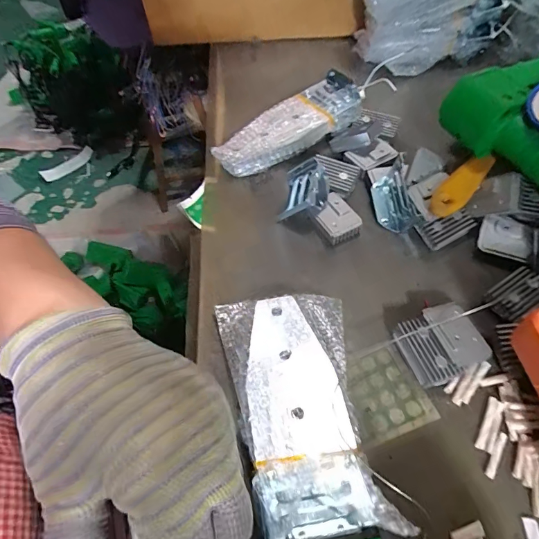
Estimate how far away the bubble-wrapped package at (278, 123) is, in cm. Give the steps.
Edge pixels: (224, 170), (359, 87)
Physical span ≈ 16.4 cm
Span in the image = sqrt((359 - 224)^2 + (170 - 87)^2) = 158 px
Focal length ≈ 390 px
Depth = focal length * physical span / span in the image = 390 * 16.4 / 158 = 40.5 cm
